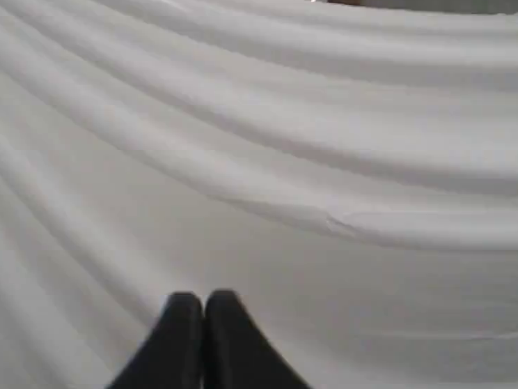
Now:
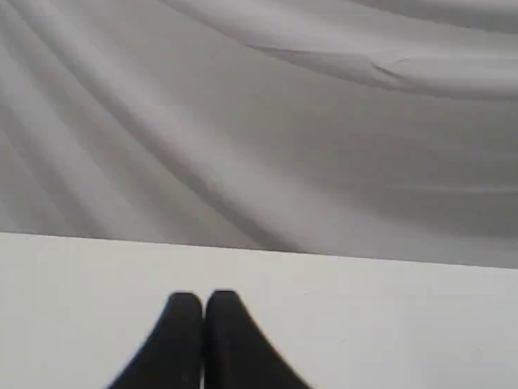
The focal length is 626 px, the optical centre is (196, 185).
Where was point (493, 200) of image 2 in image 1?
[451, 349]
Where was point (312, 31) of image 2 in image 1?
[271, 184]
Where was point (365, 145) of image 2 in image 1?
[325, 293]
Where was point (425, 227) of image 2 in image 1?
[387, 376]
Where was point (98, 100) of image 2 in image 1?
[61, 245]
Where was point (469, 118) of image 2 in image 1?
[422, 269]
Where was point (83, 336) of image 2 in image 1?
out of view
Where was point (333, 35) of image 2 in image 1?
[290, 188]
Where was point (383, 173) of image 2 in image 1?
[343, 321]
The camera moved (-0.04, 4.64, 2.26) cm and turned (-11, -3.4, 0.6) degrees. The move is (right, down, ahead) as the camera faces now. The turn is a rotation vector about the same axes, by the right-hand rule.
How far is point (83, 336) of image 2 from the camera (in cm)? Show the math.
Same point in image 1: out of view, so can't triangulate
Depth by eye ≈ 54.2 cm
